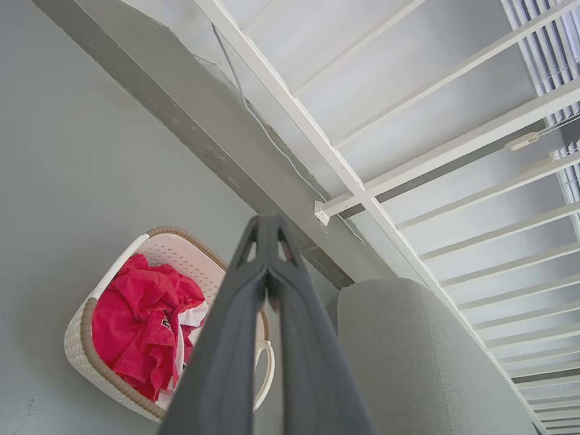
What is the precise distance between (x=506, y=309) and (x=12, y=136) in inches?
66.34

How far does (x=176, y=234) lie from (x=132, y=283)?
0.09 metres

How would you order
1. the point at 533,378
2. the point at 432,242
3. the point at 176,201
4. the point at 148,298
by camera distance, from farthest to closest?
the point at 533,378
the point at 432,242
the point at 176,201
the point at 148,298

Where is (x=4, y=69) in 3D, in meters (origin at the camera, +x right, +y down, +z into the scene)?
(-0.501, -0.262, 0.439)

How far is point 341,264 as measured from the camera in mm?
1043

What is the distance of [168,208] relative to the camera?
2.033 ft

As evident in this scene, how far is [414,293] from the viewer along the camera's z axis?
0.75 metres

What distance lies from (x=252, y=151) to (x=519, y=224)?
896mm

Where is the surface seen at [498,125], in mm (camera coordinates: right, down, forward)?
(528, -236, 792)

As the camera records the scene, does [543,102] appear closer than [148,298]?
No

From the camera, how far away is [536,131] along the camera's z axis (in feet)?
2.77

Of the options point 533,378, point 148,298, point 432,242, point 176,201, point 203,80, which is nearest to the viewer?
point 148,298

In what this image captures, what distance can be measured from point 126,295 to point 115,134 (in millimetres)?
368

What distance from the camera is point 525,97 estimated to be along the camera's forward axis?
94.8cm

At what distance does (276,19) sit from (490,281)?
1.24m

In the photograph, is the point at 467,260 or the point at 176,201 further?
the point at 467,260

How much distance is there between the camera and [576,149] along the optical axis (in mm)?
856

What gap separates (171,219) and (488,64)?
0.99 m

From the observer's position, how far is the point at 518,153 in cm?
102.5

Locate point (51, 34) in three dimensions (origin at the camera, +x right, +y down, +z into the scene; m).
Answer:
(-0.502, -0.390, 0.541)

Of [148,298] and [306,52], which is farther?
[306,52]

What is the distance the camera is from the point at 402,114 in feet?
3.38

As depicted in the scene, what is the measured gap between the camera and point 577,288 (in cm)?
118.6
